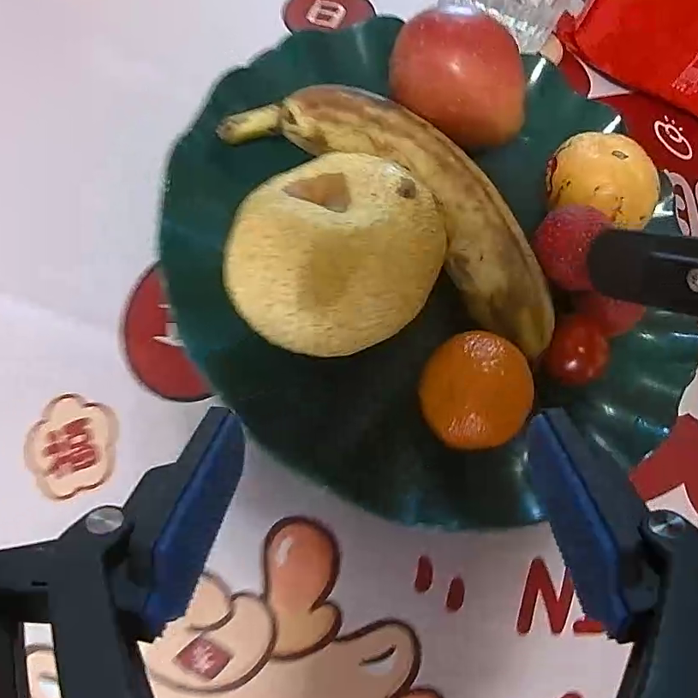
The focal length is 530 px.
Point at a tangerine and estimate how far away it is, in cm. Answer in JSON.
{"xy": [475, 390], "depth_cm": 16.5}
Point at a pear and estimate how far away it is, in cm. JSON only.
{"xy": [331, 259], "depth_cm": 14.8}
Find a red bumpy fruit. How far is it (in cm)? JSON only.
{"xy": [567, 242], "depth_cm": 19.0}
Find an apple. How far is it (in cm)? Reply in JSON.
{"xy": [454, 76], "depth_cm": 20.0}
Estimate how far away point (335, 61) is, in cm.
24.0
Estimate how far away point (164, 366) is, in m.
0.184
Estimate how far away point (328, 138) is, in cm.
20.2
